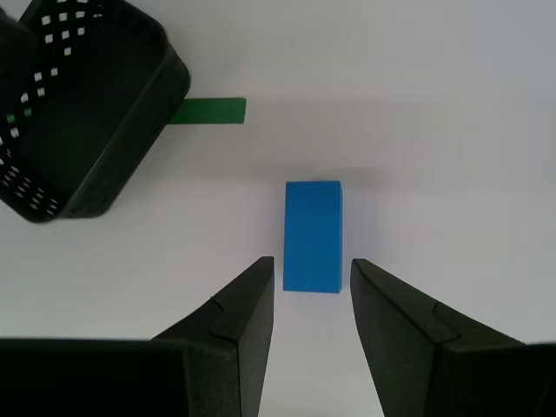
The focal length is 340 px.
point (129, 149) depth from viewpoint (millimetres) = 278
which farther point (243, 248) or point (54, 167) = point (54, 167)
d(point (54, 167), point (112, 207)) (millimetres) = 82
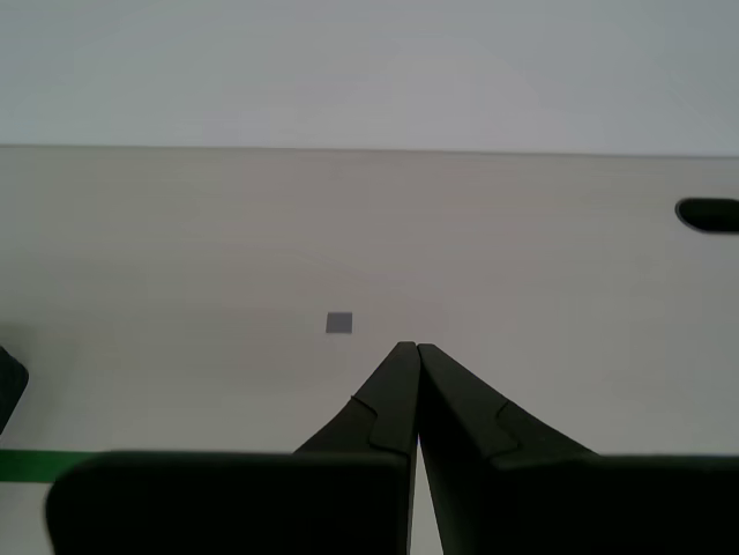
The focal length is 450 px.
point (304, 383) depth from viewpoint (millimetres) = 413
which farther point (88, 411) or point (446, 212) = point (446, 212)
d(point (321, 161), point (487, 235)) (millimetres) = 249
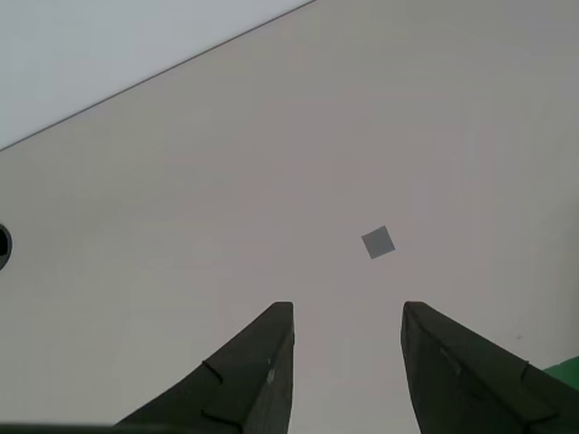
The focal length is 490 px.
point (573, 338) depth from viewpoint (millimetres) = 379
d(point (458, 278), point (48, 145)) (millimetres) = 455
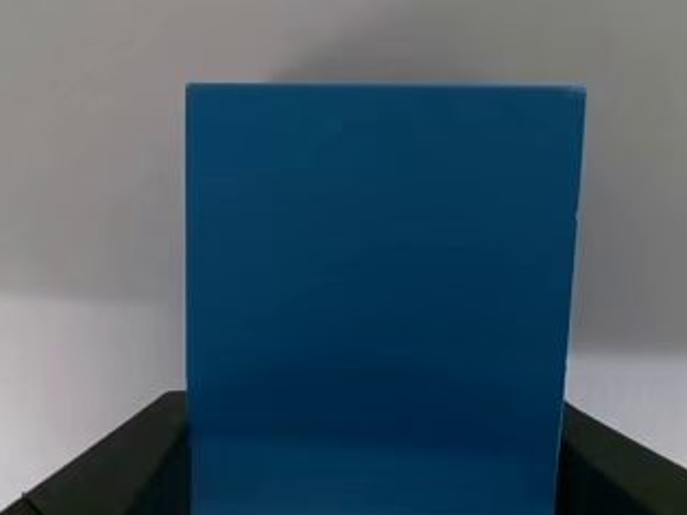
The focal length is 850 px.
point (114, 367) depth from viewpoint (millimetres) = 130
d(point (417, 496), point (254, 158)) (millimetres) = 38
